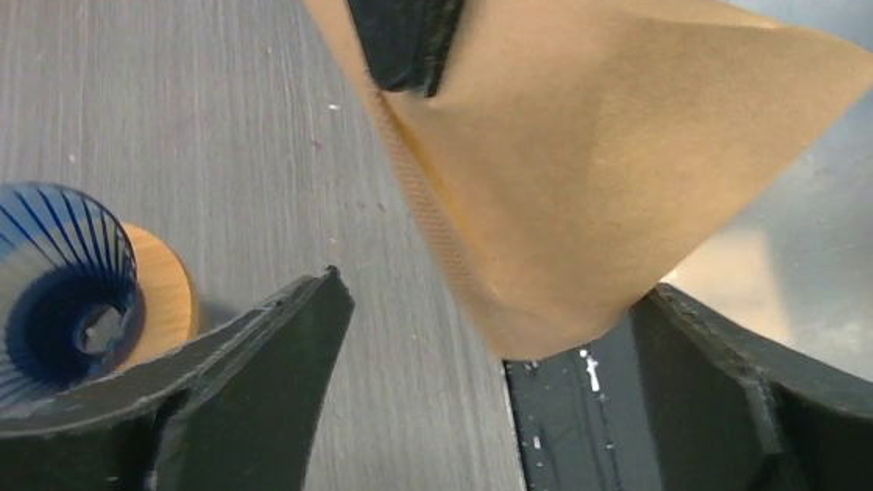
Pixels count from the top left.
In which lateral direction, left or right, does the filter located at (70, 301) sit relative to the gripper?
left

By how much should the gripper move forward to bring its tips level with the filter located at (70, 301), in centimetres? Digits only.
7.5

